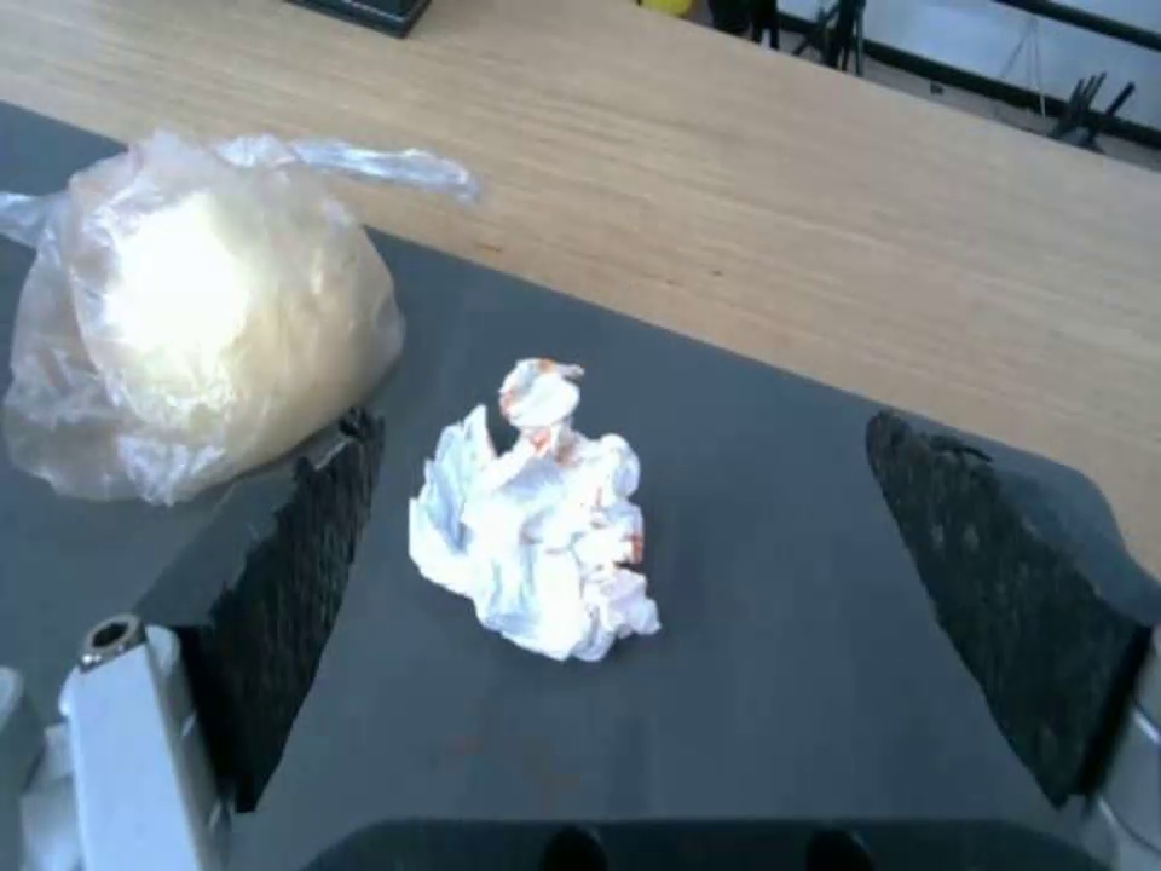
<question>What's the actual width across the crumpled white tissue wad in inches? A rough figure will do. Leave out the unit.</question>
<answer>3</answer>
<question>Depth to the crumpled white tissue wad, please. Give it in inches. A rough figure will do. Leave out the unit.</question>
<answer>7</answer>
